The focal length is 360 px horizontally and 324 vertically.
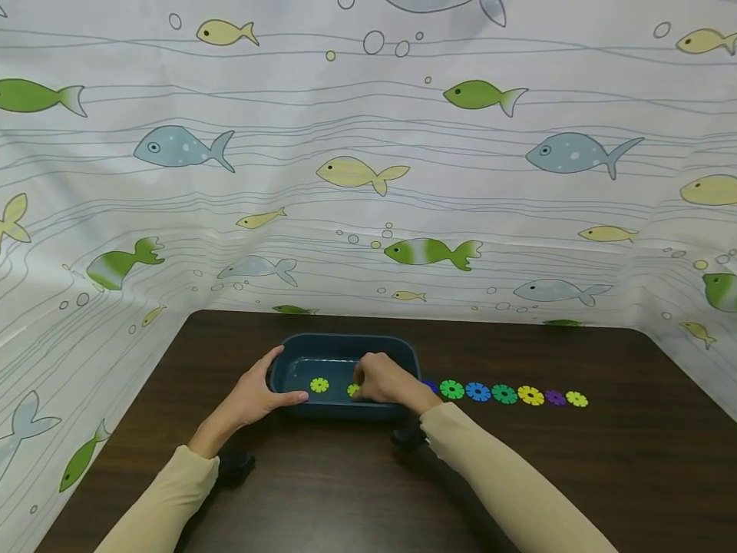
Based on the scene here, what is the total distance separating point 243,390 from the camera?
1.658 ft

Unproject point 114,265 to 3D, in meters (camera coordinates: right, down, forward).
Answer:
(-0.420, -0.021, 0.551)

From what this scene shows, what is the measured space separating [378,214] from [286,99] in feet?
0.802

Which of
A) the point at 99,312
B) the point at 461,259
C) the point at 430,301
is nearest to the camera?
the point at 99,312

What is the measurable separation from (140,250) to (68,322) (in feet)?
0.684

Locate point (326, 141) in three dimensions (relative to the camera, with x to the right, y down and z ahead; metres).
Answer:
(-0.064, -0.224, 0.530)

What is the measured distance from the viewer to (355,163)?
0.571m

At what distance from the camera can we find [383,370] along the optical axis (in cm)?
55.7

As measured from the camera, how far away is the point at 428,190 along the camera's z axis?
593 mm

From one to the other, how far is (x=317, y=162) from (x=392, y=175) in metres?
0.123

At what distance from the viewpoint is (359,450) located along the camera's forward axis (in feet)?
1.761

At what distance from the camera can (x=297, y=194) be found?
58.8 centimetres

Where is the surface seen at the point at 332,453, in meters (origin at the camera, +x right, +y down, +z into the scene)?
(-0.054, 0.292, 0.526)

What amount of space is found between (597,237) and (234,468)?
27.33 inches

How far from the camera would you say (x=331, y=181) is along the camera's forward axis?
58.6 centimetres

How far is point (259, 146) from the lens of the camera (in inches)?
20.02

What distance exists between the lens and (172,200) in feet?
1.778

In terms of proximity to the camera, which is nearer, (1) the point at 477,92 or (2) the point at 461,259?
(1) the point at 477,92

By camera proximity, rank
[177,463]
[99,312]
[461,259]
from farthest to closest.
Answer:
1. [461,259]
2. [99,312]
3. [177,463]

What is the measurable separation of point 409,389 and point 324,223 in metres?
0.339

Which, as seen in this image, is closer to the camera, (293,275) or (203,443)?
(203,443)

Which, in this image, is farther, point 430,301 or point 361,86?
point 430,301

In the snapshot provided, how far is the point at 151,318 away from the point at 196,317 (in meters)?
0.157
